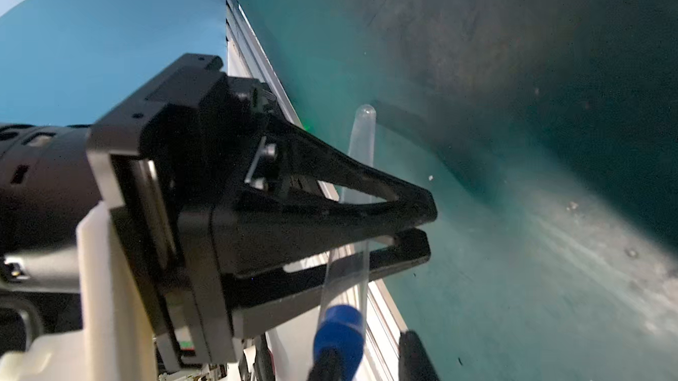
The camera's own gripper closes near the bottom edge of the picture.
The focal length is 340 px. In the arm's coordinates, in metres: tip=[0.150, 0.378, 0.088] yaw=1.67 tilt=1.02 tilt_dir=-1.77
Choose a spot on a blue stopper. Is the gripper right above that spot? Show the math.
Blue stopper: pixel (339, 326)
Where the gripper would land: (365, 357)
Offset right in the picture ≈ -0.004 m
Offset up in the picture ≈ 0.009 m
Picture right, in the arm's axes = (cos(yaw), sin(yaw)) = (cos(1.67), sin(1.67)) = (-0.099, 0.995)
Picture up, in the arm's axes = (-sin(yaw), cos(yaw)) = (-0.995, -0.099)
Move = offset right × picture right + offset up × picture up = -0.004 × (-0.099, 0.995) + 0.009 × (-0.995, -0.099) = (-0.009, -0.005) m
Target = tip + move = (0.150, 0.378) + (-0.009, -0.005) = (0.141, 0.373) m
Distance to move = √((-0.009)² + (-0.005)²) = 0.010 m
Lined up (within 0.02 m)? 0.010 < 0.02, so yes
